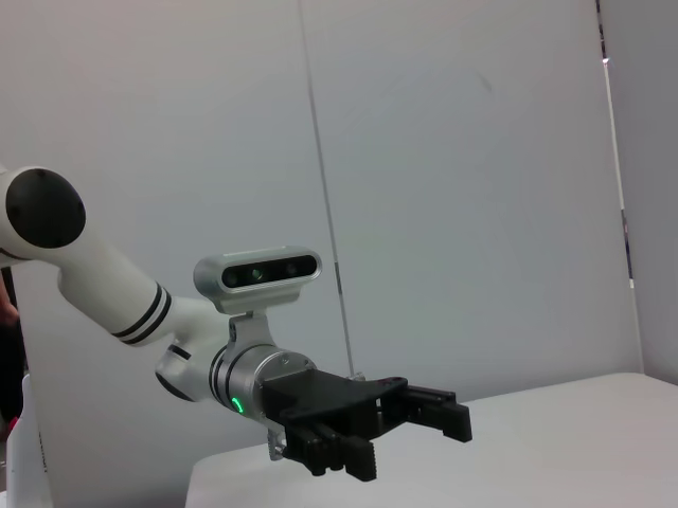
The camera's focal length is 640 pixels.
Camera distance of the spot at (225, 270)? 42.9 cm
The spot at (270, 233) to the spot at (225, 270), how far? 40.1 cm
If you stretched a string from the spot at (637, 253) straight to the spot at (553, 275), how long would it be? 11.4 cm
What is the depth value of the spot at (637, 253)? 88.4 cm
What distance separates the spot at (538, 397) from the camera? 85.8 cm
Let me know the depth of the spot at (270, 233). 82.8 cm
